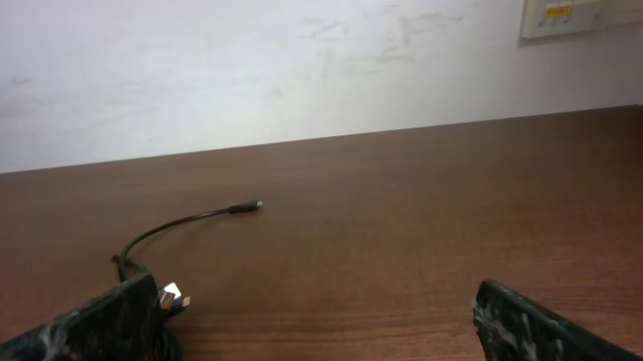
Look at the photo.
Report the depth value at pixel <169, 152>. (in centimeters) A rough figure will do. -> ~64 centimeters
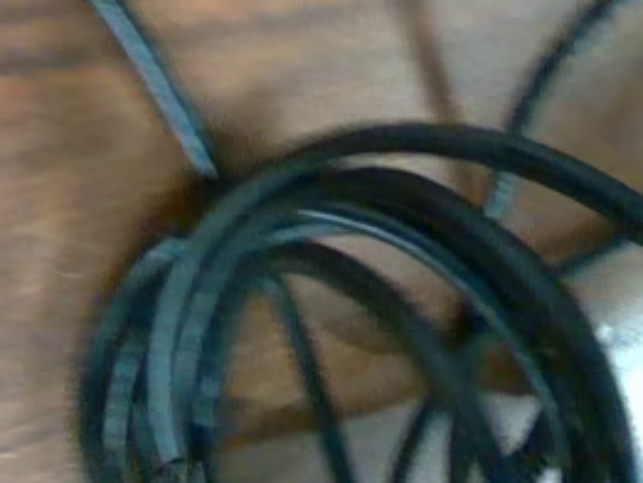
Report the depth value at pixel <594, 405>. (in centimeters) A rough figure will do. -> ~14 centimeters
